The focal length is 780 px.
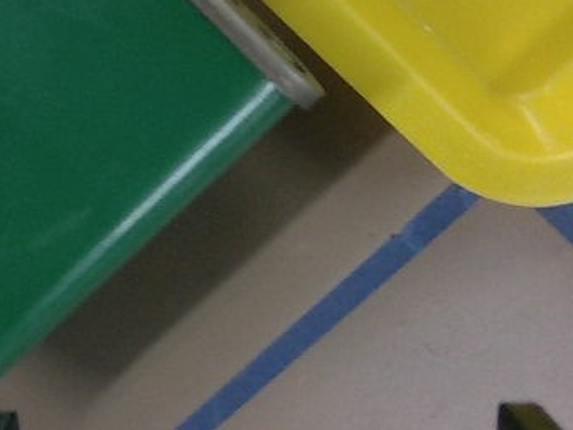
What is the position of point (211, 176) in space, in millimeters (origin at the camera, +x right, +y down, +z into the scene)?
(-17, -9, 179)

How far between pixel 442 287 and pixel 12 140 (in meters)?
0.147

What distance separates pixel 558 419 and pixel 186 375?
12.3 centimetres

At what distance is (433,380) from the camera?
271 millimetres

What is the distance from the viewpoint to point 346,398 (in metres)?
0.274

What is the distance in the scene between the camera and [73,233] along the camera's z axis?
0.179m

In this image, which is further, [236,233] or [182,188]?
[236,233]

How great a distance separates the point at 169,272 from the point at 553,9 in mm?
140

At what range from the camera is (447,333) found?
26.5cm

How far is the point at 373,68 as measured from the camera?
20.3 centimetres

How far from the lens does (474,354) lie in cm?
26.8

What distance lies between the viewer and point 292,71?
0.169m

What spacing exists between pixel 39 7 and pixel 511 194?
0.430 feet

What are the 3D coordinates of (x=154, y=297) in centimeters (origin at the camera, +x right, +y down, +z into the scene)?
(-4.4, 2.7, 26.0)

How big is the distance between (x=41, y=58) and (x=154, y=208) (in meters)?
0.042

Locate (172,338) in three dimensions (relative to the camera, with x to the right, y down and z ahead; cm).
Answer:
(-3.8, 4.1, 26.6)

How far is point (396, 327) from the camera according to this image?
264mm

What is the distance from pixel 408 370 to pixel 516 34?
113mm

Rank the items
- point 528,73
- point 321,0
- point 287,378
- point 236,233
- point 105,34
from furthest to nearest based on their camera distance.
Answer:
point 287,378 > point 236,233 > point 528,73 > point 321,0 > point 105,34

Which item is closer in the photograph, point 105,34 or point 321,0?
point 105,34

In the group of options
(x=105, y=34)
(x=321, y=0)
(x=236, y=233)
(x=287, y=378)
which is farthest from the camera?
(x=287, y=378)

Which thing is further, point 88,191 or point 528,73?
point 528,73

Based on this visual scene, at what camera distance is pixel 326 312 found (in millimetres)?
263
